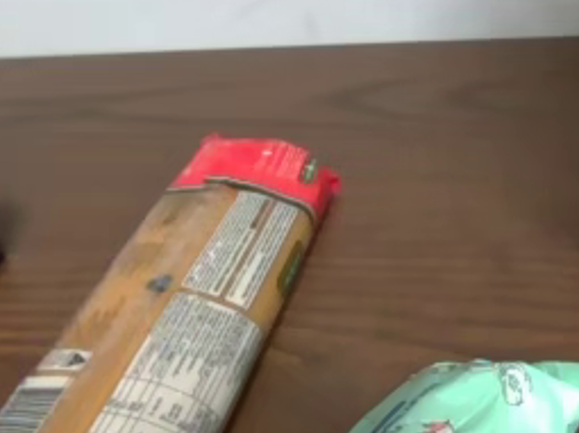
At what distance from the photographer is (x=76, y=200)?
1.500 feet

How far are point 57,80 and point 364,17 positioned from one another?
9.91 inches

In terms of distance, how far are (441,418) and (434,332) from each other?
10.2 cm

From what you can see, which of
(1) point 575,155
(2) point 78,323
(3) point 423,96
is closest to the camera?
(2) point 78,323

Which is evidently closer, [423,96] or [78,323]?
[78,323]

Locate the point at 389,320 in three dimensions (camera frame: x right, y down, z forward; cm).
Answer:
(4.7, 4.9, 34.5)

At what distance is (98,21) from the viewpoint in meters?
0.622

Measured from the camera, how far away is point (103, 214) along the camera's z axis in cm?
44.3

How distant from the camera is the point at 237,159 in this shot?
0.408 metres

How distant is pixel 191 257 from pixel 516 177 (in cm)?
20.2

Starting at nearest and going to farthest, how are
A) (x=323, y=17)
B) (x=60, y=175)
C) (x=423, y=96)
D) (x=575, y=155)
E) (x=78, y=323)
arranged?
(x=78, y=323) < (x=575, y=155) < (x=60, y=175) < (x=423, y=96) < (x=323, y=17)

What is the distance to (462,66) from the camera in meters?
0.556

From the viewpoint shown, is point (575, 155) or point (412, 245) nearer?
point (412, 245)

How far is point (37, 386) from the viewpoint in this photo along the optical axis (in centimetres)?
29.9

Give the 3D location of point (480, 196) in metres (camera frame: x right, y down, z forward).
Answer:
(0.111, -0.012, 0.419)

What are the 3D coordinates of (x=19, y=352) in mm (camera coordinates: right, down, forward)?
(-125, 63, 356)

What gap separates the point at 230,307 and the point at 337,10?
34.6 centimetres

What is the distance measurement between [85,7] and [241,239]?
34.8 centimetres

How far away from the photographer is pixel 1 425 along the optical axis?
0.286m

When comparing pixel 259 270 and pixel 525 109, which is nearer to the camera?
pixel 259 270

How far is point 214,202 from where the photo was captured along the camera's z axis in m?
0.380

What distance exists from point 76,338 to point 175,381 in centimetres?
5.5

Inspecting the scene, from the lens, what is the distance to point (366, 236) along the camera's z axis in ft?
1.306
